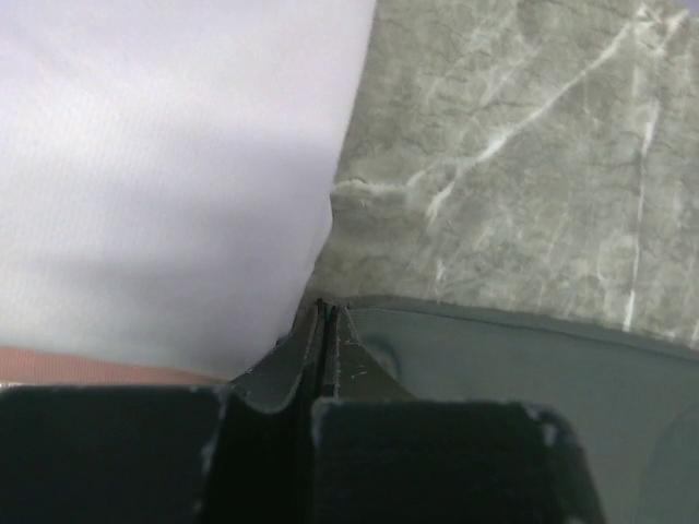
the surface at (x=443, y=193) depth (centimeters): 20.2
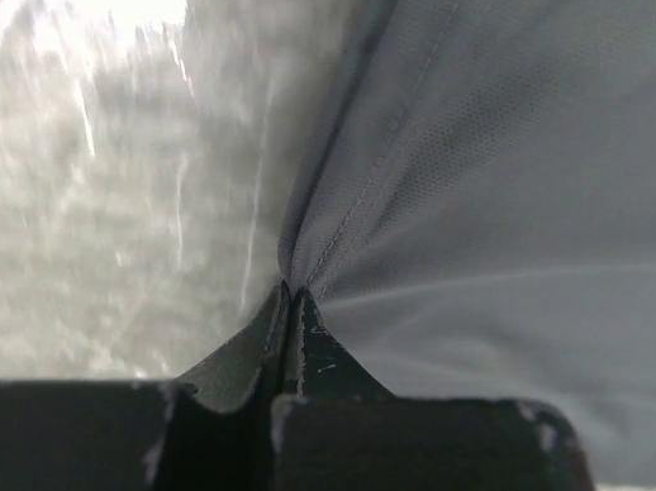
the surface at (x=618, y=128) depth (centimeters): 14.5
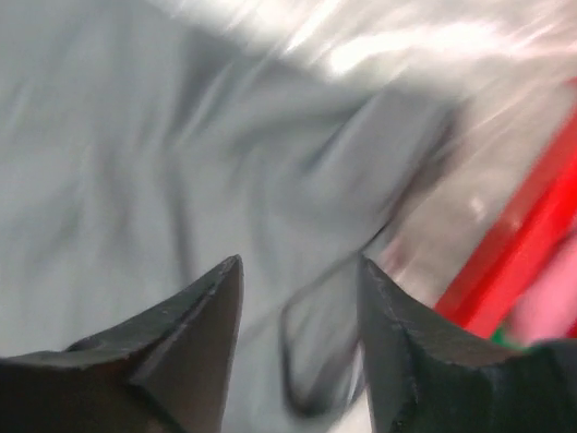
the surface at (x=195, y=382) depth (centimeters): 9.5
